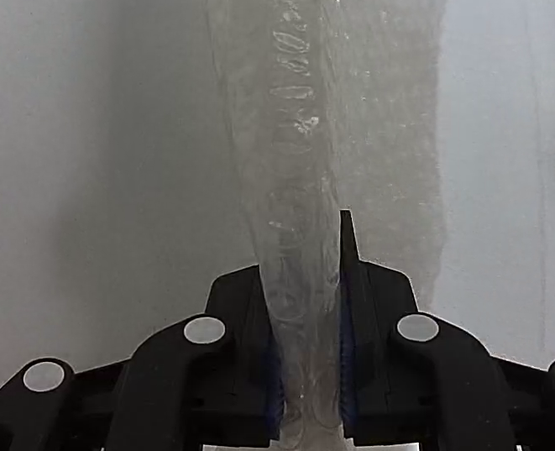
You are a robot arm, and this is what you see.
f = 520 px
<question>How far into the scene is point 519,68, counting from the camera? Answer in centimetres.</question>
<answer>22.3 centimetres</answer>
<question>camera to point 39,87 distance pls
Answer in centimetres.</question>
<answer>19.0 centimetres</answer>
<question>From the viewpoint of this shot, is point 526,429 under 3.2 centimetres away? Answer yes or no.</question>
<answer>no</answer>
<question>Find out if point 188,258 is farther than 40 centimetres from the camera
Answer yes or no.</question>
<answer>no</answer>
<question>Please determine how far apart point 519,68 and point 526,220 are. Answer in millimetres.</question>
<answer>75 millimetres</answer>
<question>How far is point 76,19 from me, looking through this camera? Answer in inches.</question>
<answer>7.6 inches</answer>
